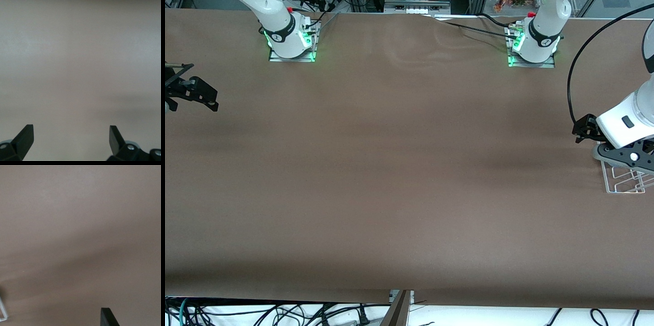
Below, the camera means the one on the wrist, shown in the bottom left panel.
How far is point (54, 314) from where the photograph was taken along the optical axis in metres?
0.590

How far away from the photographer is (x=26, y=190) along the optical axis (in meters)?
0.507

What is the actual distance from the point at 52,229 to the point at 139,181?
279 millimetres

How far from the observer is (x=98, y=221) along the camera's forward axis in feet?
1.751

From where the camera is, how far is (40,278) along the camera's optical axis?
564mm

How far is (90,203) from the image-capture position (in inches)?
20.57

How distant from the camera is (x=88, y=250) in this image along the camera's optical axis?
0.551 meters

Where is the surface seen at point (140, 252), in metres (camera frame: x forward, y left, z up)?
(0.558, -0.179, -0.022)

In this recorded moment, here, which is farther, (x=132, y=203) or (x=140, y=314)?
(x=140, y=314)

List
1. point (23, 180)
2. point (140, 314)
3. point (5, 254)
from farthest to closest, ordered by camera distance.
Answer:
point (140, 314) > point (5, 254) > point (23, 180)

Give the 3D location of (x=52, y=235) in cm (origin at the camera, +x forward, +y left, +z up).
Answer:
(53.7, 8.5, 3.1)

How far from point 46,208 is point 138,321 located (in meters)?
0.465

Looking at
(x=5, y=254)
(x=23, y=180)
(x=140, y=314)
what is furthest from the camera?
(x=140, y=314)

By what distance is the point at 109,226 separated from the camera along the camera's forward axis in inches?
21.19

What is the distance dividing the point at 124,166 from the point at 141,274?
0.319m

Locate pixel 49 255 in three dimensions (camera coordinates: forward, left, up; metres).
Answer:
(0.549, 0.097, -0.030)

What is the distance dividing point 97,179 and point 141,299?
0.392 m

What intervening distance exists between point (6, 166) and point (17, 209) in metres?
0.123

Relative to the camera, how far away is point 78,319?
596 mm

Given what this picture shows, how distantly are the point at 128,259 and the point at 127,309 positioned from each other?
16.6cm

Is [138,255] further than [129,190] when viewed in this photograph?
Yes

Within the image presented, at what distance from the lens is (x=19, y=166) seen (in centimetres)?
49.3
